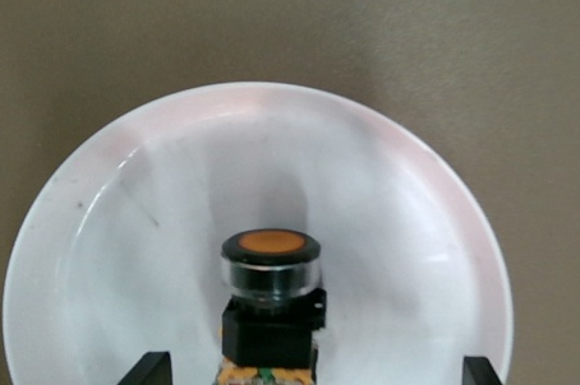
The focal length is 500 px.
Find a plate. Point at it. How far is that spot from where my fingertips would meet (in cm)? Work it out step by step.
Where the fingertips would meet: at (322, 368), depth: about 16.4 cm
Plate: at (114, 278), depth: about 18.7 cm
Ahead = object depth - fingertip depth = 18.7 - 16.4 = 2.3 cm
Right of the fingertips: about -8.1 cm
Down from the fingertips: about -2.5 cm
Total distance = sqrt(ahead^2 + right^2 + down^2) = sqrt(2.3^2 + (-8.1)^2 + (-2.5)^2) = 8.8 cm
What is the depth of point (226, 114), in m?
0.172
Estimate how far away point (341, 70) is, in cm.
18.3
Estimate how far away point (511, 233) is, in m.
0.196
